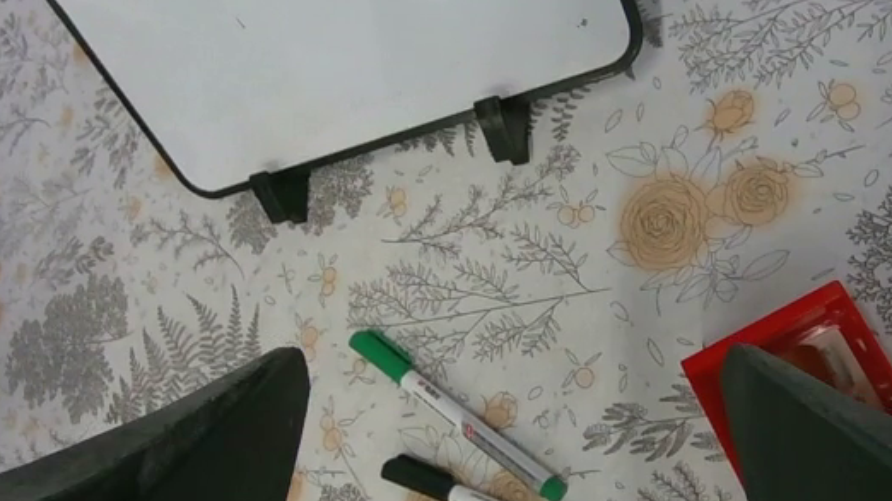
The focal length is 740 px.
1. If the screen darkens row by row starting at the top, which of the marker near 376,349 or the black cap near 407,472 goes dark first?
the marker
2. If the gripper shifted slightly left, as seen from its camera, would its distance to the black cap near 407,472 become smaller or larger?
smaller
